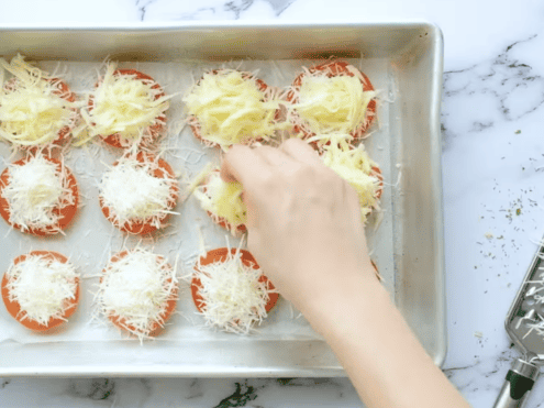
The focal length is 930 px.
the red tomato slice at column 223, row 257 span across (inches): 2.1
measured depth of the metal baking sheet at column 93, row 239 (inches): 26.1
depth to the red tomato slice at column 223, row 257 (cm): 64.2
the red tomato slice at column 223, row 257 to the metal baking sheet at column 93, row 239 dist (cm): 9.5
